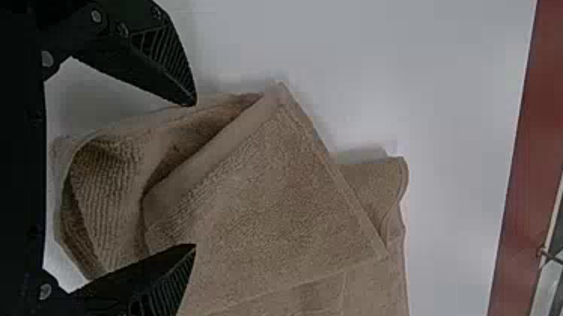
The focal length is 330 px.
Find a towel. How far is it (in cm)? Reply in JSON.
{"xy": [214, 175], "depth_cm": 21.8}
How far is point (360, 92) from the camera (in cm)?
28.0
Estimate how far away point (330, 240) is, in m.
0.29
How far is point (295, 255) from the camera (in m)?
0.28
